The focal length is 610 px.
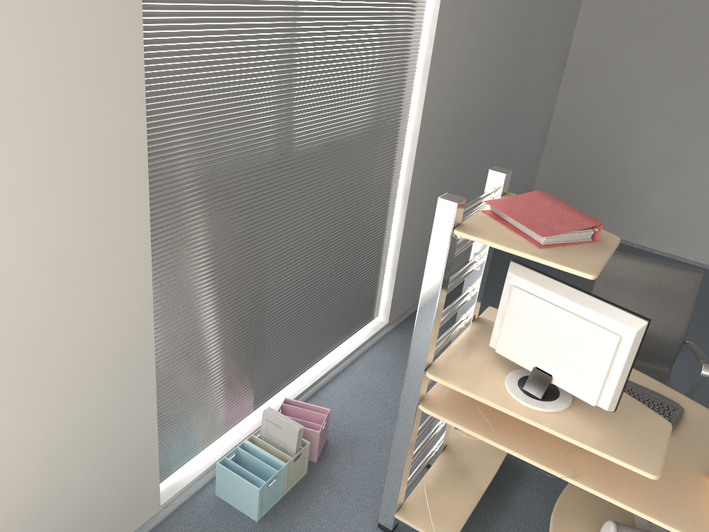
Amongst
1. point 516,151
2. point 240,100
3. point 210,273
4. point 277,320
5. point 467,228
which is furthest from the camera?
point 516,151

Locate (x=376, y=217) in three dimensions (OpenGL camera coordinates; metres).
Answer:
(0.13, 0.29, -3.67)

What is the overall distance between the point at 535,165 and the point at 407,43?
132 inches

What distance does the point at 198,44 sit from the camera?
6.80 feet

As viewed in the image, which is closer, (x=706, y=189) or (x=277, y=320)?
(x=277, y=320)

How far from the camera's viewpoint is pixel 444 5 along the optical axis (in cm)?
336

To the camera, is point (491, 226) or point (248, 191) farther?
point (248, 191)

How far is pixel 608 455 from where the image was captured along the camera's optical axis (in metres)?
2.01

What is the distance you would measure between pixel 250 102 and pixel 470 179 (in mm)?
2637

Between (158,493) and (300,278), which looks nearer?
(158,493)

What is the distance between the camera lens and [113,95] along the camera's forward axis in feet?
5.82

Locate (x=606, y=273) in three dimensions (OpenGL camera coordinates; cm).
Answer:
(130, -4, -318)

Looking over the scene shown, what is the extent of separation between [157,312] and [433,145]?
2178mm

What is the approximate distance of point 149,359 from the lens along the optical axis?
2.27 m

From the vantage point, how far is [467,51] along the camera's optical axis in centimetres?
383

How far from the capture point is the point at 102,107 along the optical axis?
69.1 inches

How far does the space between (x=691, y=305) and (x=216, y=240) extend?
2.35 m

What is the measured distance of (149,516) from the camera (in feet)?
8.53

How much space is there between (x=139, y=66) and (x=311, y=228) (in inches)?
54.8

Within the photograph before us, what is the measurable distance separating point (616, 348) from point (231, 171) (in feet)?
5.08

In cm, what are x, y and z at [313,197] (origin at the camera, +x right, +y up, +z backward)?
(-20, 34, -300)

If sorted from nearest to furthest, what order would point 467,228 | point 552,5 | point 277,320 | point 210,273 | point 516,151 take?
1. point 467,228
2. point 210,273
3. point 277,320
4. point 552,5
5. point 516,151

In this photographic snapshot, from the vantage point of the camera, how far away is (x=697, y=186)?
18.7ft
